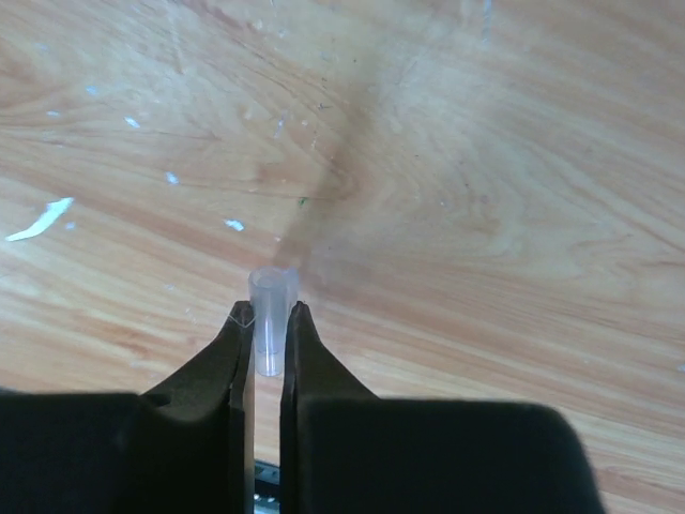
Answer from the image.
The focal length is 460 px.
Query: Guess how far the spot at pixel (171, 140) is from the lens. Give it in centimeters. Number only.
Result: 14.0
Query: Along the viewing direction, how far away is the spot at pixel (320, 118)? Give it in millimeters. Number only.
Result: 137
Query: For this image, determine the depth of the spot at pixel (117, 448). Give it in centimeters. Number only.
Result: 3.0
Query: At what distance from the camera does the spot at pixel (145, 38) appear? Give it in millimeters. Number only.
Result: 122
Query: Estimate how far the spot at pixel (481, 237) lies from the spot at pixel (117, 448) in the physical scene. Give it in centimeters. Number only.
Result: 14.8
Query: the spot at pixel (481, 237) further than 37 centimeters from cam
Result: no
